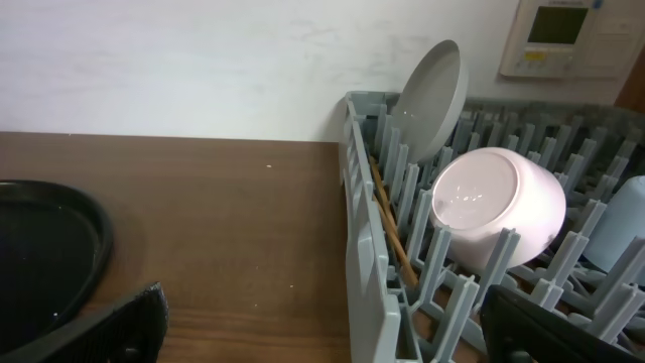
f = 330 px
**Question:** Estimate how far the black tray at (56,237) sits to the left or right of the gripper tips. (in meters) Roughly is fine.
**Answer:** 0.29m left

**Question:** How far is the black tray in front of your fingers, counting only the gripper's forward direction? (in meters) Roughly is fine.
**Answer:** About 0.22m

